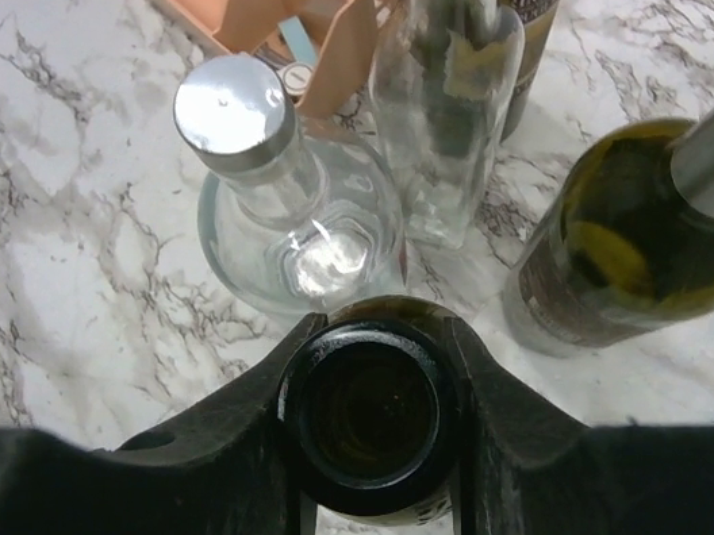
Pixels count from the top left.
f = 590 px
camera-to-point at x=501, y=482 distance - 65 millimetres.
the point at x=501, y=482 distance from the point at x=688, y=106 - 421 millimetres.
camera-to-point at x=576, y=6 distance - 423 millimetres.
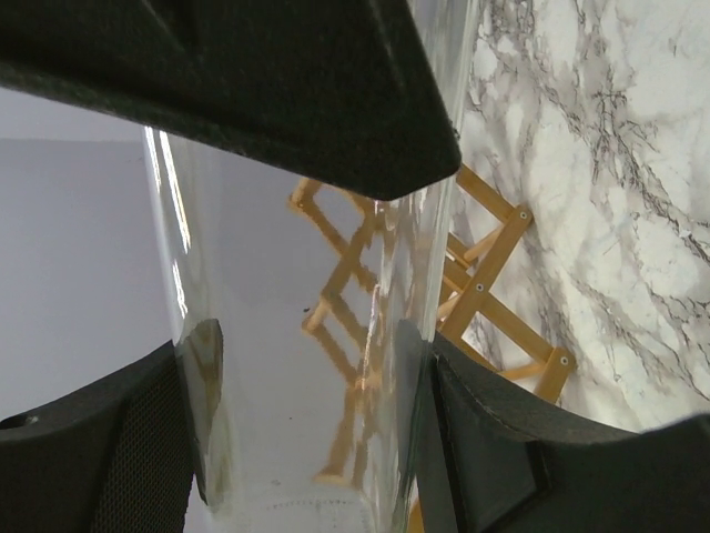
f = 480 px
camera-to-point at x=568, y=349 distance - 468 millimetres.
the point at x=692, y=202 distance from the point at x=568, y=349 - 175 millimetres.
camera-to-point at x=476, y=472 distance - 74 millimetres.
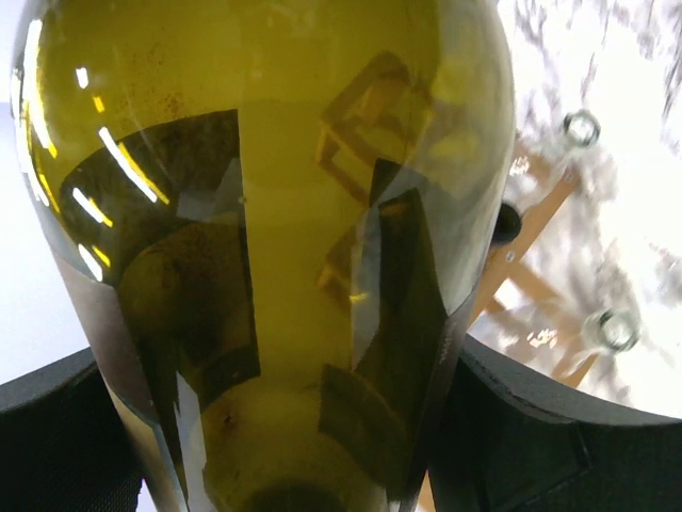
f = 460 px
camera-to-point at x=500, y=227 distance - 308 millimetres.
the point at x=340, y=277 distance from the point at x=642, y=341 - 415 millimetres.
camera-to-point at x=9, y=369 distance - 589 millimetres.
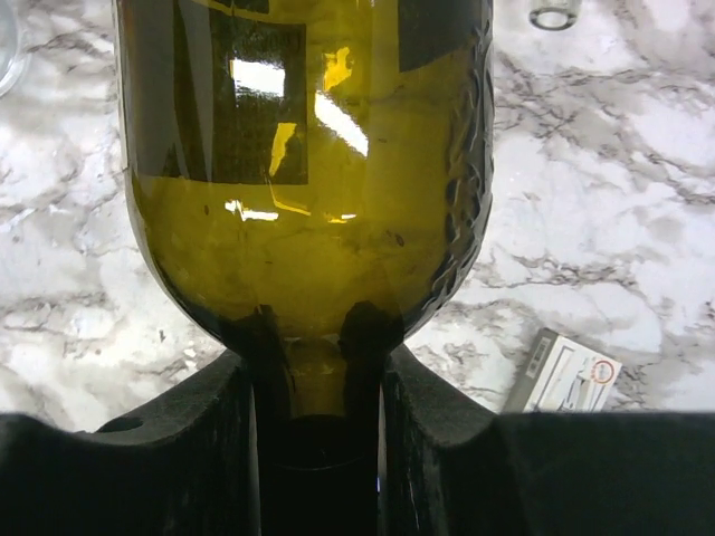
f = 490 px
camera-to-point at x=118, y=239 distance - 375 millimetres.
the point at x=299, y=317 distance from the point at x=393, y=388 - 23 millimetres.
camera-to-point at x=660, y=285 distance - 395 millimetres.
